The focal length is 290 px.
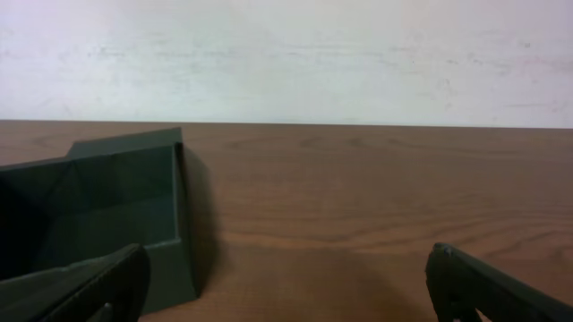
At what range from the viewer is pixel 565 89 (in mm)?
554

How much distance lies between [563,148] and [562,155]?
0.095 ft

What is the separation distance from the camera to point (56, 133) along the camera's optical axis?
0.59 meters

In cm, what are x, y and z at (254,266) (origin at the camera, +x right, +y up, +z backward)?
(-3.0, -11.1, -29.9)

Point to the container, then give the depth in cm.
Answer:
[108, 206], 37.8 cm

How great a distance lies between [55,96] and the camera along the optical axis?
641mm

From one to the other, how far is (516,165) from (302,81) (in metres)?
0.39

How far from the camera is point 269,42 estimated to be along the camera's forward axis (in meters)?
0.55

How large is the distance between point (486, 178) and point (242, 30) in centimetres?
48.0

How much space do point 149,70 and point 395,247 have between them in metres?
0.56

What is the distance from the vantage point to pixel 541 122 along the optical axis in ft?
1.92

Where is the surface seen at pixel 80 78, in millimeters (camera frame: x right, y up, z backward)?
(-437, 175, -617)

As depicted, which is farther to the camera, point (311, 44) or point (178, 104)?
point (178, 104)

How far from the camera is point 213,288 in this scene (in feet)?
0.91

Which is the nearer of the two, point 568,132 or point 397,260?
point 397,260

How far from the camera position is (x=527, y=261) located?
297mm

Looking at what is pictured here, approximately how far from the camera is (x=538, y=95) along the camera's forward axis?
562 millimetres

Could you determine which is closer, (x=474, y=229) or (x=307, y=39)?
(x=474, y=229)
